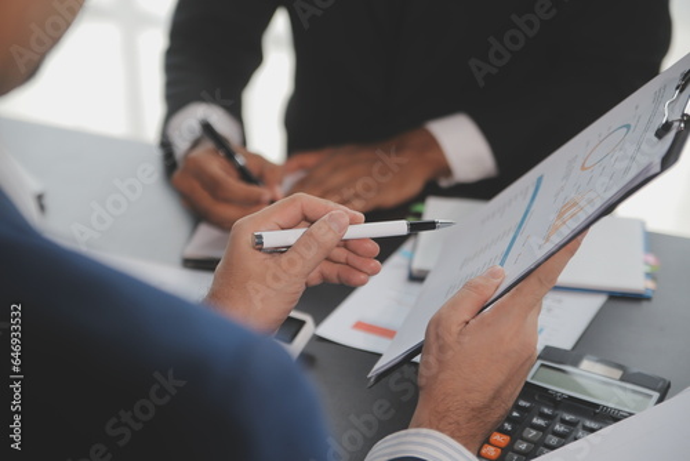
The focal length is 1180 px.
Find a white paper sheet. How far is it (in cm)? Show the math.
Pixel: (399, 297)
Edge pixels: (322, 322), (595, 314)
Span in pixels = √((595 − 322)² + (322 − 314)²) = 273 px
True span ≈ 22.8 cm
Distance from the camera = focal length × true span ÷ span in pixels = 1180 × 22.8 ÷ 273 = 98.5 cm
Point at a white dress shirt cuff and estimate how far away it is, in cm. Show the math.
Pixel: (192, 129)
Edge pixels: (166, 133), (238, 120)
Span in pixels = √((238 − 166)² + (133 − 120)²) = 73 px
True span ≈ 7.7 cm
Distance from the camera = focal length × true span ÷ span in pixels = 1180 × 7.7 ÷ 73 = 124.5 cm
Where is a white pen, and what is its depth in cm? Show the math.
Pixel: (351, 232)
Edge pixels: (254, 240), (454, 222)
Span in pixels = √((454 − 254)² + (240 − 222)²) = 201 px
True span ≈ 15.5 cm
Distance from the camera = focal length × true span ÷ span in pixels = 1180 × 15.5 ÷ 201 = 91.0 cm
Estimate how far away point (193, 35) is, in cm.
132.7
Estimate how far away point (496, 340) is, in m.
0.826
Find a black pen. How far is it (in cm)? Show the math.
Pixel: (229, 153)
Edge pixels: (202, 120), (258, 185)
Span in pixels = √((258 − 202)² + (185 − 120)²) = 86 px
True span ≈ 8.6 cm
Distance from the camera = focal length × true span ÷ span in pixels = 1180 × 8.6 ÷ 86 = 118.0 cm
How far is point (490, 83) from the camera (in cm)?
125.6
